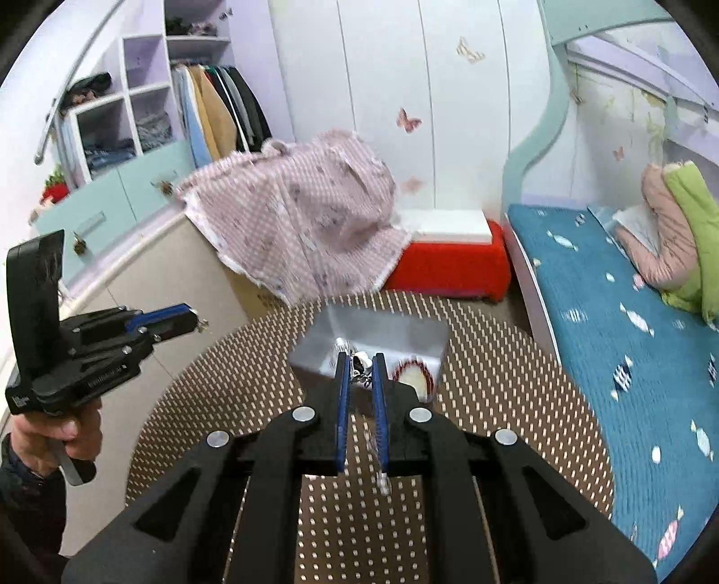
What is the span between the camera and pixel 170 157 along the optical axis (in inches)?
32.26

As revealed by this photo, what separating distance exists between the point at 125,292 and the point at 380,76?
1409mm

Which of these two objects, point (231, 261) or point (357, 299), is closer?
point (357, 299)

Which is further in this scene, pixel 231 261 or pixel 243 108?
pixel 243 108

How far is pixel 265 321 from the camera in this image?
0.415 m

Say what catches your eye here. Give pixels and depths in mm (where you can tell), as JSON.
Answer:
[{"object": "box", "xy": [386, 325], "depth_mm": 305}, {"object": "blue bed", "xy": [629, 324]}, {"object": "pearl strand", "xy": [384, 484]}]

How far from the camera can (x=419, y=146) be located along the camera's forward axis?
1247 mm

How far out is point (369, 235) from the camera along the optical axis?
49.19 inches

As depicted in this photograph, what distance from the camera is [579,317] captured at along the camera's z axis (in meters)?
0.636

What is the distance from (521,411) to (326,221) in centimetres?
86.5

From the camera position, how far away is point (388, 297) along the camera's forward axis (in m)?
0.418

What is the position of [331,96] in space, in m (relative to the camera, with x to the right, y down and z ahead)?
(-0.144, -1.006, 1.165)

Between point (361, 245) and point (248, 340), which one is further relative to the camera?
point (361, 245)

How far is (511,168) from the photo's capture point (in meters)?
1.153

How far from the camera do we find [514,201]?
1.249 meters

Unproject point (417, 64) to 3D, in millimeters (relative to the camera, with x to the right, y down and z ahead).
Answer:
(278, -1088, 966)

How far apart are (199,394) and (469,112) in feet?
4.812

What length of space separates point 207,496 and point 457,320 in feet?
1.169
